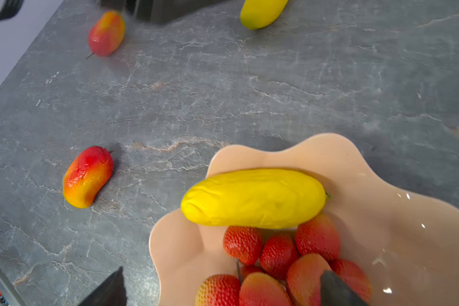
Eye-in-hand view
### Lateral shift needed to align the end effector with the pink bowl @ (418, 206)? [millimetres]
Around 147 millimetres right.

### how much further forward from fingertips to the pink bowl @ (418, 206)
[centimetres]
6.9 centimetres ahead.

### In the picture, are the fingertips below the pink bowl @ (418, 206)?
Yes.

